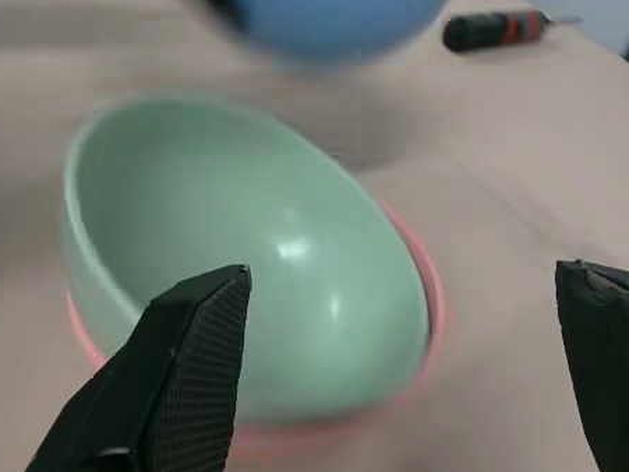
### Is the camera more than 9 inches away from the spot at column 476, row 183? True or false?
true

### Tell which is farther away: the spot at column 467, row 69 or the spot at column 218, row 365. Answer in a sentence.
The spot at column 467, row 69 sits farther back.

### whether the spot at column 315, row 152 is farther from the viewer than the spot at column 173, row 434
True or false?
true

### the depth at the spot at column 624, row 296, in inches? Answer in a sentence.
The spot at column 624, row 296 sits about 2.8 inches away.

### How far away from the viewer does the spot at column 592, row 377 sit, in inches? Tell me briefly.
Estimated at 3.3 inches.

